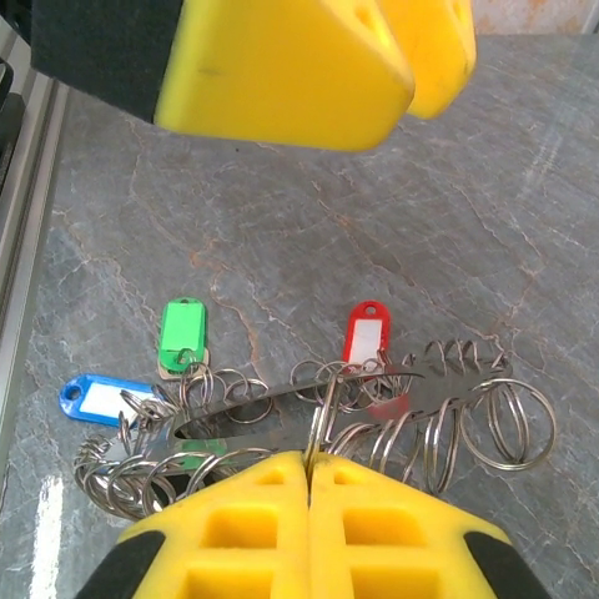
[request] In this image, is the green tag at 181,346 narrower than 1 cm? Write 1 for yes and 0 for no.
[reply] 0
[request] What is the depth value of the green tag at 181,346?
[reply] 23.8 cm.
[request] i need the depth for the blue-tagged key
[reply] 22.0 cm.
